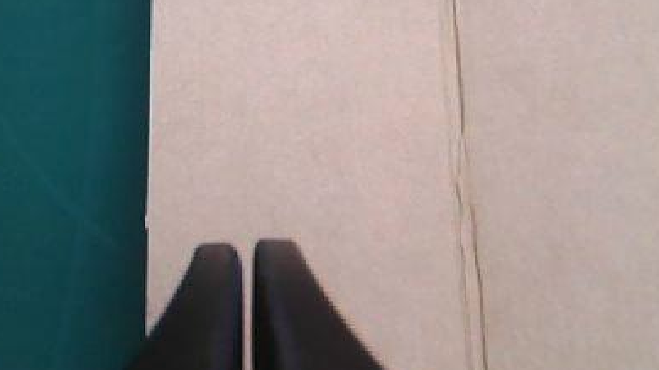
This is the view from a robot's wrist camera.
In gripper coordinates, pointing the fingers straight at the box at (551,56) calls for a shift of 11.0 centimeters to the right and 2.4 centimeters down.
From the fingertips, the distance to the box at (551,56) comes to 21.1 centimeters.
